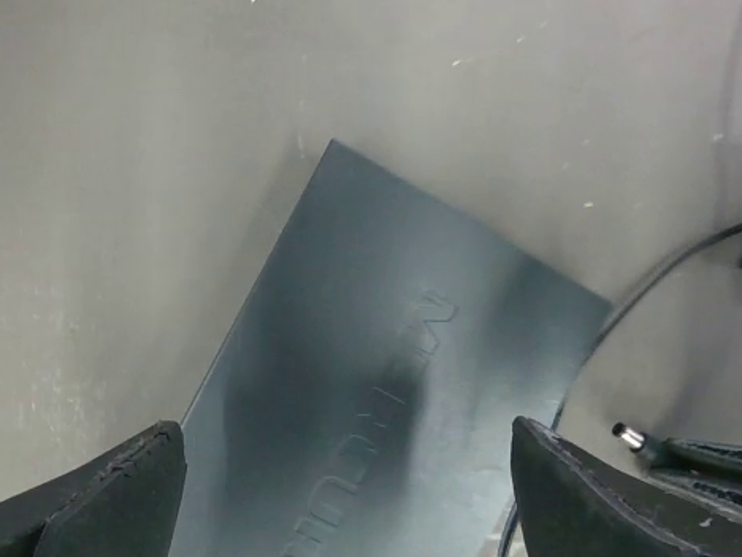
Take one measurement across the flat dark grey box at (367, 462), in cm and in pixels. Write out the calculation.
Real span ≈ 9.8 cm
Edges: (205, 376), (491, 528)
Apparent span = sqrt((491 - 205)^2 + (528 - 376)^2) = 324 px
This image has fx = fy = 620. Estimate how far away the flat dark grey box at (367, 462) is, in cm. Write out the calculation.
Depth = focal length * real span / apparent span = 620 * 9.8 / 324 = 18.8 cm
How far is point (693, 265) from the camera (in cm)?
21.6
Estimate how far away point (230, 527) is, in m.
0.180
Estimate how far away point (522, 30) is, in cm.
20.2
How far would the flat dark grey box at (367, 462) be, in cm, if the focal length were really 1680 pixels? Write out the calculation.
Depth = focal length * real span / apparent span = 1680 * 9.8 / 324 = 50.8 cm
